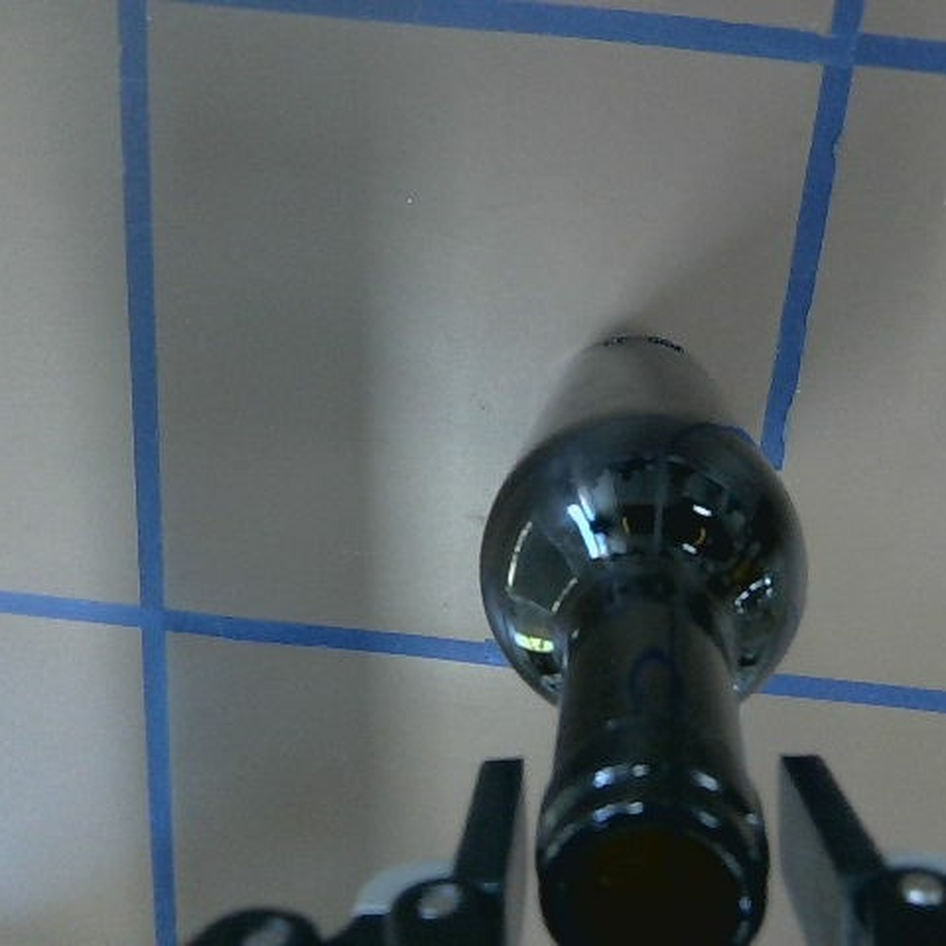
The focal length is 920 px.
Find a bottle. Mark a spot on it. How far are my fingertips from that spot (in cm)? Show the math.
Where the fingertips would meet: pixel (651, 803), depth ≈ 16.0 cm
Bottle: pixel (643, 562), depth ≈ 17.9 cm
Ahead = object depth − fingertip depth = 17.9 − 16.0 = 1.9 cm
Right of the fingertips ≈ 0.0 cm
Down from the fingertips ≈ -4.0 cm
Total distance = √(ahead² + right² + down²) = √(1.9² + 0.0² + (-4.0)²) = 4.4 cm
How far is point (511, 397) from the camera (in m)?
0.346
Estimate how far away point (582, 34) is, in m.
0.309
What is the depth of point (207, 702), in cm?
38.9
